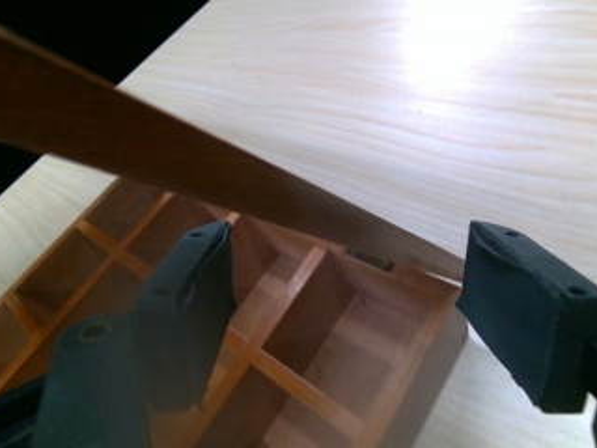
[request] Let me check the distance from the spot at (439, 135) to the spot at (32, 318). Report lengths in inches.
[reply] 11.4 in.
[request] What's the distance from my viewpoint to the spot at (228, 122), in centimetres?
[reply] 39.2 cm.
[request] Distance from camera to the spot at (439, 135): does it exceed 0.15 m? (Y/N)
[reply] Y.
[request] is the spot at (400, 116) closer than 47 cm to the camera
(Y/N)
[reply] Y.
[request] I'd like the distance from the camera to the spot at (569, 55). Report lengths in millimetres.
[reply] 274 mm.
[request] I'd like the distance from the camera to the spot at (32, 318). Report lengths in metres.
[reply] 0.255 m.
